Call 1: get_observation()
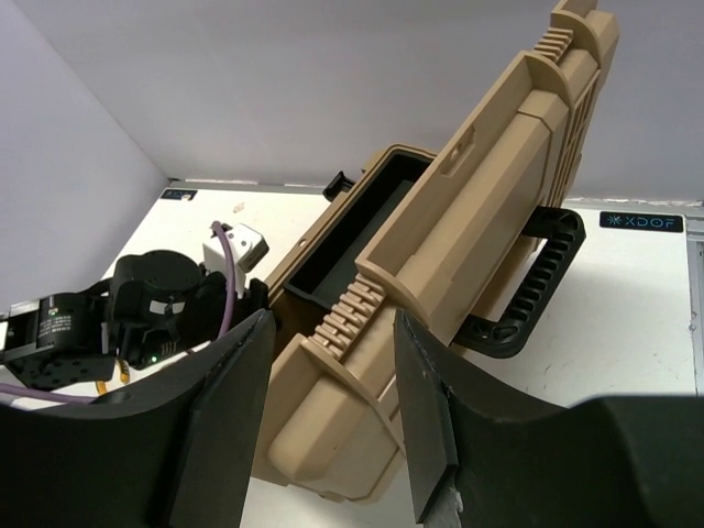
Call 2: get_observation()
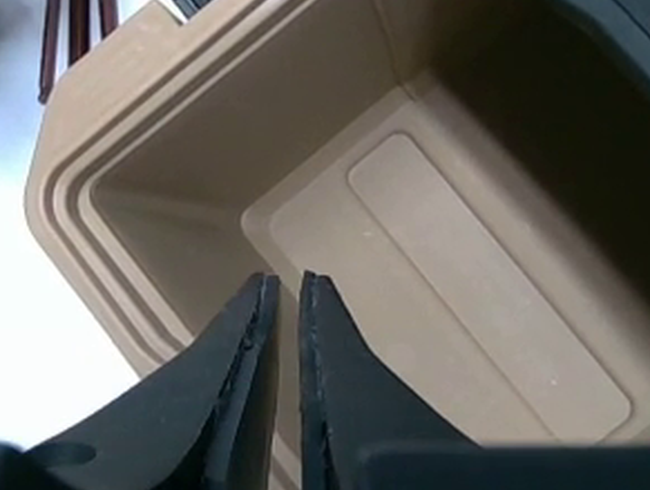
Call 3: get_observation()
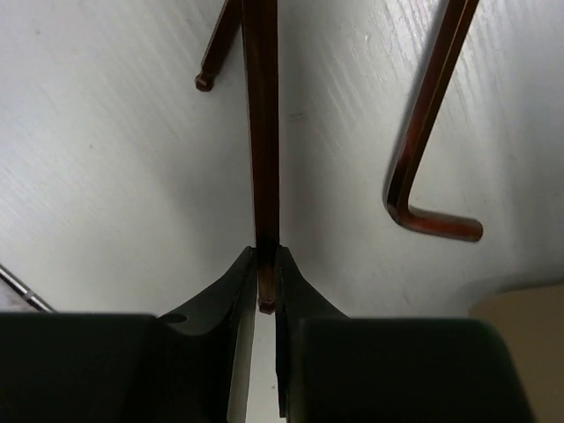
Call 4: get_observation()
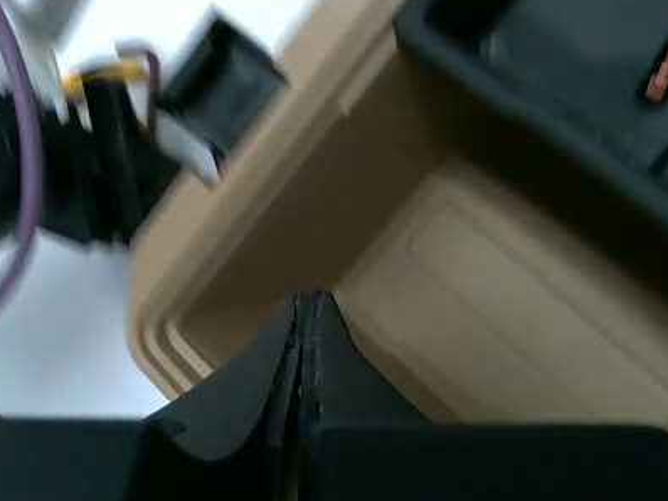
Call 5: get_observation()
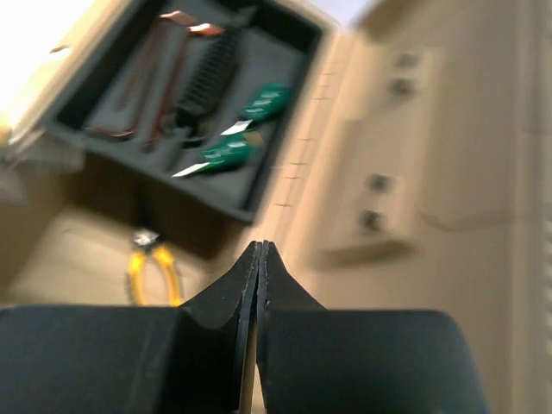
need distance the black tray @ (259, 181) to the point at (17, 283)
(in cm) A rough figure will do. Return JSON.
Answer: {"result_cm": 30}
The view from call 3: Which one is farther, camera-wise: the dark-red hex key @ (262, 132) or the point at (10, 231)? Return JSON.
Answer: {"result": "point at (10, 231)"}
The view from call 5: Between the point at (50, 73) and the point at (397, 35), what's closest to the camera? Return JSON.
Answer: {"result": "point at (50, 73)"}
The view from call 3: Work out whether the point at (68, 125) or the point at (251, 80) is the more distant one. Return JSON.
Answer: {"result": "point at (68, 125)"}
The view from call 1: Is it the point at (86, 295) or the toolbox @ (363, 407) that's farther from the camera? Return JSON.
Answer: {"result": "point at (86, 295)"}
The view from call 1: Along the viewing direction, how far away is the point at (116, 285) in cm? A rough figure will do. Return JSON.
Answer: {"result_cm": 38}
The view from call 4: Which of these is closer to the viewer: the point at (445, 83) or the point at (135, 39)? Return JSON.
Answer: {"result": "point at (445, 83)"}
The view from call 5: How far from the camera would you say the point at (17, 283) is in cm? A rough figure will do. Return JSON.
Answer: {"result_cm": 38}
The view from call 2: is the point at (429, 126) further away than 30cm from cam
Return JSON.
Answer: {"result": true}
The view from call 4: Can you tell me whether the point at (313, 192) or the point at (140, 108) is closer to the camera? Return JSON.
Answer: {"result": "point at (313, 192)"}
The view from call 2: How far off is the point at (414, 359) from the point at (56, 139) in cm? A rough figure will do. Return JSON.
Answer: {"result_cm": 21}
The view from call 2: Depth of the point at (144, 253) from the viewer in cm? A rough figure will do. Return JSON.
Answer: {"result_cm": 26}
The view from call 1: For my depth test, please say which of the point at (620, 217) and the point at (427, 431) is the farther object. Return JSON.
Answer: {"result": "point at (620, 217)"}
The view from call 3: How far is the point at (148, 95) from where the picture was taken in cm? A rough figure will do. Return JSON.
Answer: {"result_cm": 13}
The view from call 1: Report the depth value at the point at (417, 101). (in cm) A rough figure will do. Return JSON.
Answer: {"result_cm": 70}
